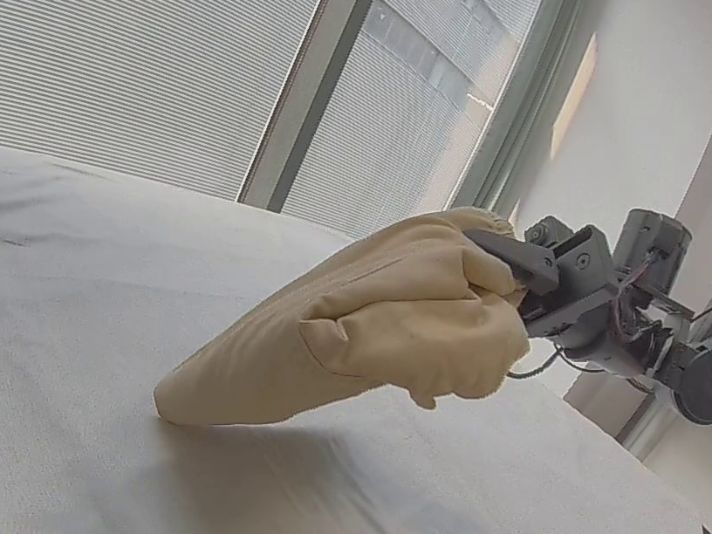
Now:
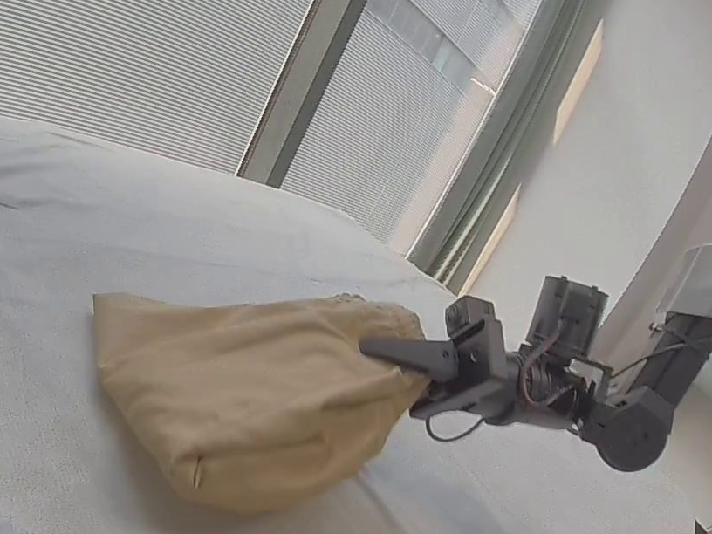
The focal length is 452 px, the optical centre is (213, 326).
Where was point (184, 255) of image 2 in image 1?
[188, 286]
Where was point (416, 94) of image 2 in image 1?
[414, 113]
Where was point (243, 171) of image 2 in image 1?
[244, 197]
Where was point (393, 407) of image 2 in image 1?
moved
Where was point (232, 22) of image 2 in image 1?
[230, 47]
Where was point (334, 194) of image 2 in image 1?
[335, 216]
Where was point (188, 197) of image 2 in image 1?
[190, 225]
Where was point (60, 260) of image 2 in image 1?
[66, 297]
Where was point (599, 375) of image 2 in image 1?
moved
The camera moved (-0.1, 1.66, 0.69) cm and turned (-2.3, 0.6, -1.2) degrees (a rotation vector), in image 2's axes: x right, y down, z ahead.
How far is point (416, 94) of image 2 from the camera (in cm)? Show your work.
In image 1: (414, 113)
Lens distortion: too large to triangulate
Depth ≈ 153.1 cm
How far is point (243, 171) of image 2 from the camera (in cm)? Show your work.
In image 1: (244, 197)
Lens distortion: small
Corrected for the turn = (244, 197) rotated by (2.3, -0.6, 1.2) degrees = (243, 178)
Parallax in y = 178 - 171 = 7 px, too small to triangulate
Depth ≈ 152.9 cm
